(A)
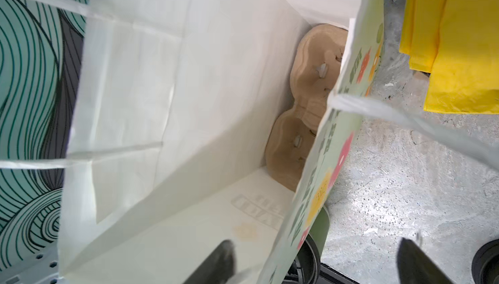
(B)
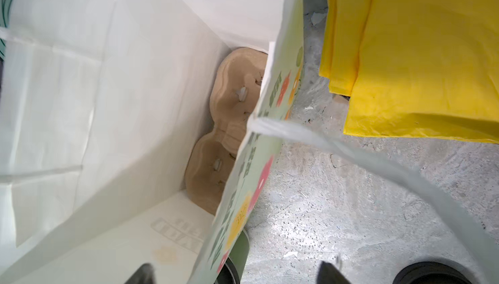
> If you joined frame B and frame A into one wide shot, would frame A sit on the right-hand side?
no
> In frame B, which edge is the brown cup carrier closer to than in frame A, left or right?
left
